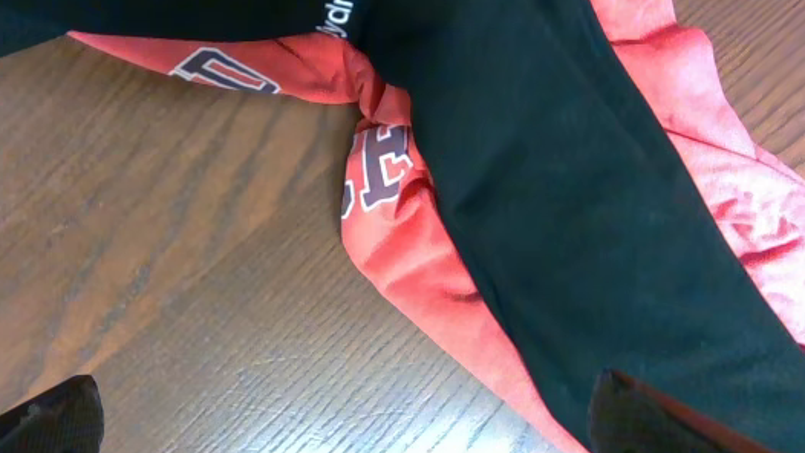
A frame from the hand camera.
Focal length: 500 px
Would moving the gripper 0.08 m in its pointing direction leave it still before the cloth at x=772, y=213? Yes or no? Yes.
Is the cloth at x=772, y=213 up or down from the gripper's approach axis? Down.
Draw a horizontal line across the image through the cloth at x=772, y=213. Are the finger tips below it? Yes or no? Yes.
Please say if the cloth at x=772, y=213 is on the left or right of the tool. right
